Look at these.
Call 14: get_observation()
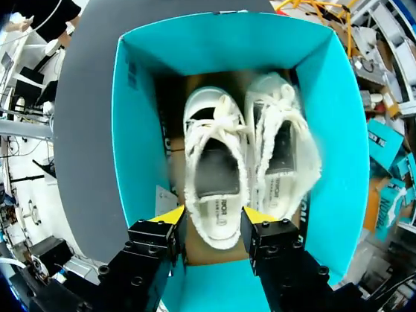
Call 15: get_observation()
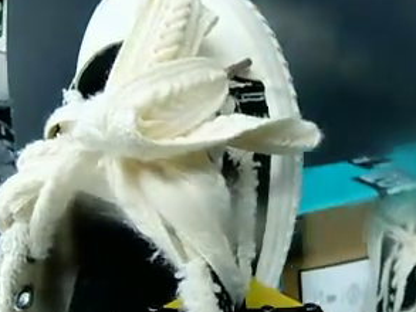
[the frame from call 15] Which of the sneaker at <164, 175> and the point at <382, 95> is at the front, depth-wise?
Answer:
the sneaker at <164, 175>
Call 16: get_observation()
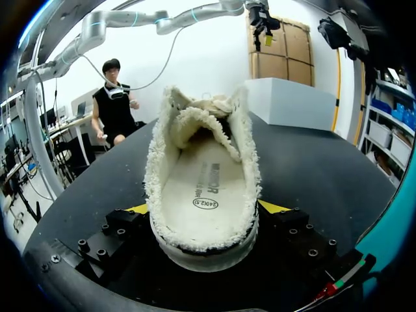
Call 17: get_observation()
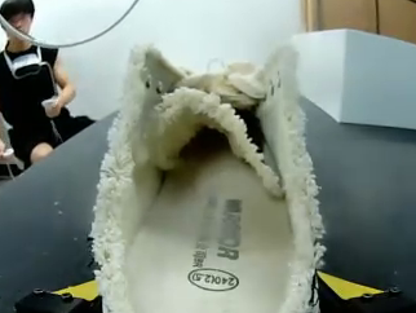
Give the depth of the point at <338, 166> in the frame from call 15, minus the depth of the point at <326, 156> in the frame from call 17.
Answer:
96 mm
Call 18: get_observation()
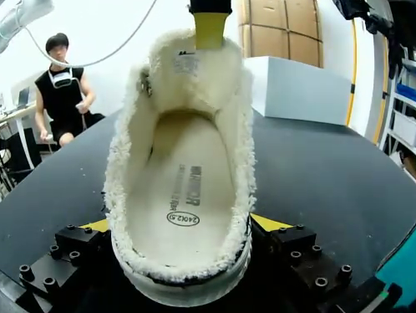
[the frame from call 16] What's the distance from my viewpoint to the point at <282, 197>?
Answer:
126 mm
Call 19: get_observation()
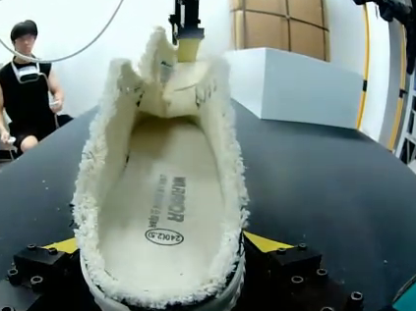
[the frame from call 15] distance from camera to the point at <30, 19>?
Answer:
409 mm
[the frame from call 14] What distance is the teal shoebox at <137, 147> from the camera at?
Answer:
163 mm
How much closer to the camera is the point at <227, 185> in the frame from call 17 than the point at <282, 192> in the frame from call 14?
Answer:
114 mm
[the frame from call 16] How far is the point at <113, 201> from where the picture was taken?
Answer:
120 mm
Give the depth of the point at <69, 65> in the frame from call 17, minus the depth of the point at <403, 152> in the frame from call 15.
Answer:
1251 mm
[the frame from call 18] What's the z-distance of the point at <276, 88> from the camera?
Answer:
359 mm
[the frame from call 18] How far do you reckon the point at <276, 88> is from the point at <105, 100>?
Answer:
1678 mm
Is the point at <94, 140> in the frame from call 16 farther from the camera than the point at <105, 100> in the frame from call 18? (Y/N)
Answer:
Y
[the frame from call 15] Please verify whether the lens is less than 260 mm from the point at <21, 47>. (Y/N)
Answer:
N
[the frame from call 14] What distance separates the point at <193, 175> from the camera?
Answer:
176 mm
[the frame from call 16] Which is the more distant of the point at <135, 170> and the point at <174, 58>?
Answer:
the point at <174, 58>
